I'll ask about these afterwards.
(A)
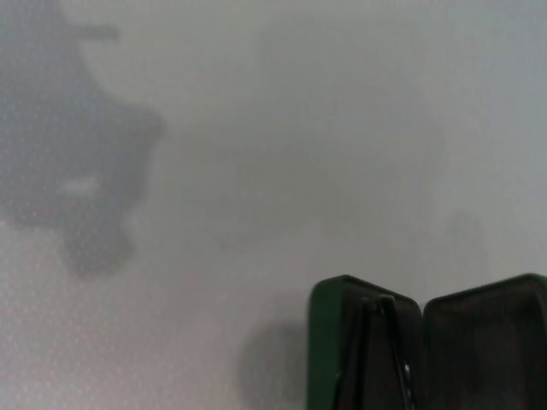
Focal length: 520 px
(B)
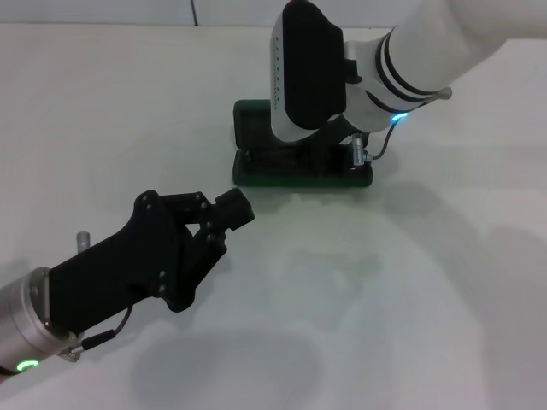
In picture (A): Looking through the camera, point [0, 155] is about 19.3 cm away.
